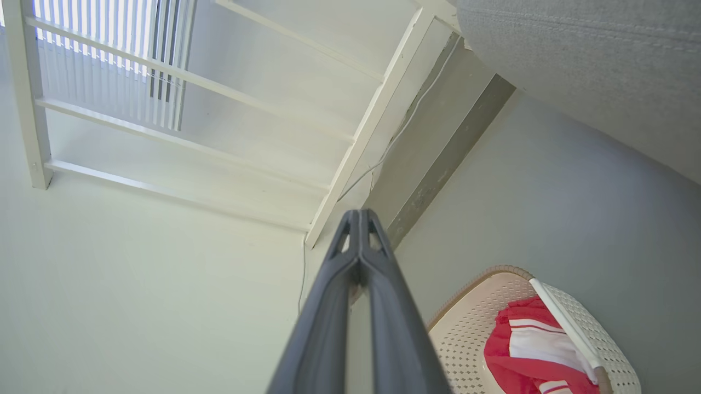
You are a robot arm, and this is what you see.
- point (199, 281) → the basket seen at (470, 323) length: 82.2 centimetres
- point (199, 281) z distance from camera: 88.0 centimetres
- farther from viewpoint point (469, 273) vs the basket seen at (470, 323): Point (469, 273)
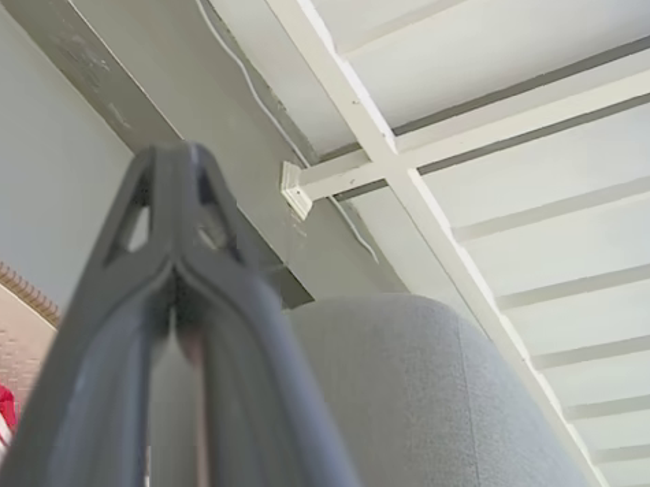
- point (560, 44) → point (353, 4) length: 32.6 centimetres
- point (487, 69) z distance from camera: 117.4 centimetres
- farther from viewpoint point (560, 44) vs point (433, 322): Point (560, 44)
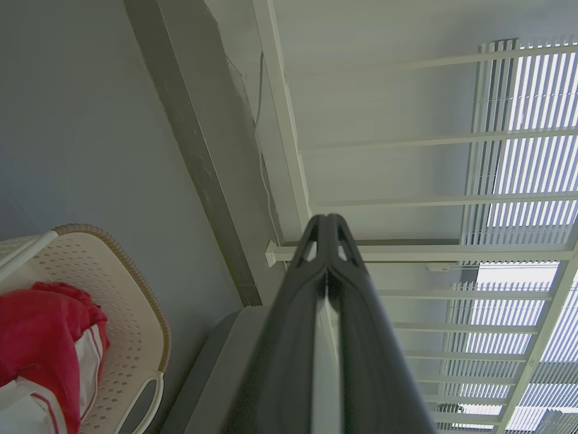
- point (23, 337) → point (159, 45) length: 55.6 centimetres
- the basket seen at (129, 283) z distance from camera: 45.4 centimetres
- farther from viewpoint point (540, 338) vs point (159, 45): Point (540, 338)
